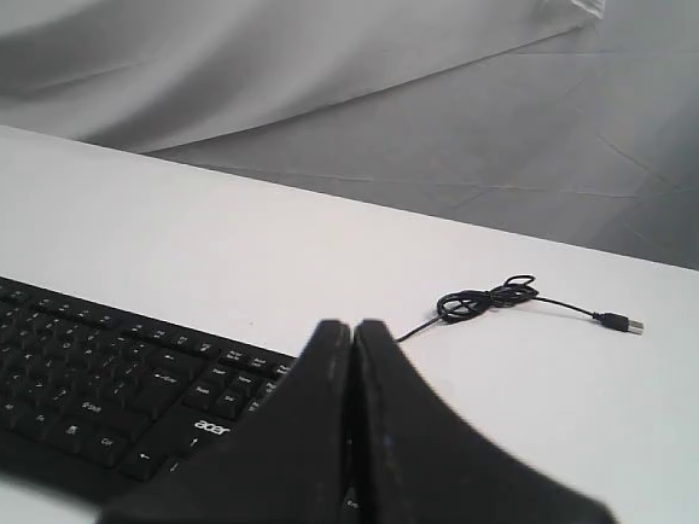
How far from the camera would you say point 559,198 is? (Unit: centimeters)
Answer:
Depth: 106.3 centimeters.
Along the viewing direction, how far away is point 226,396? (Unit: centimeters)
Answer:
Roughly 38.9 centimeters.
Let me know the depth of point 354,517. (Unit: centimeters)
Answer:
That's 32.0 centimeters.
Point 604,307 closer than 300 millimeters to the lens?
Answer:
No
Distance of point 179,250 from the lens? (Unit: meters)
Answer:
Its depth is about 0.602 meters.
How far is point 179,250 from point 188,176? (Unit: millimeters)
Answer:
~209 millimeters
